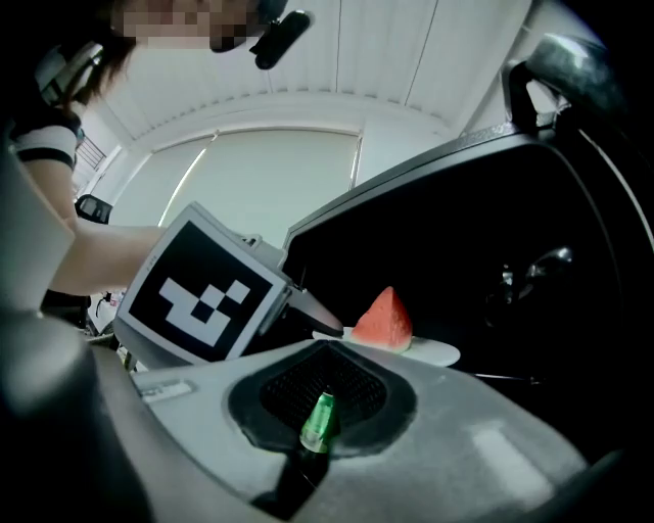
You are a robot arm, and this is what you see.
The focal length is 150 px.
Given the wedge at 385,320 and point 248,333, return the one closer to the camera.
Looks like point 248,333.
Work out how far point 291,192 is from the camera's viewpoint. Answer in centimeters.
I'd say 103.2cm.
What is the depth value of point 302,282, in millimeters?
Around 257mm.
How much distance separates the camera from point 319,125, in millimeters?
1273mm or so.
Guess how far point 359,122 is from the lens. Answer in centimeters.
About 121.6cm.
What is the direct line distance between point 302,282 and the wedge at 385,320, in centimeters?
15.5cm or so.
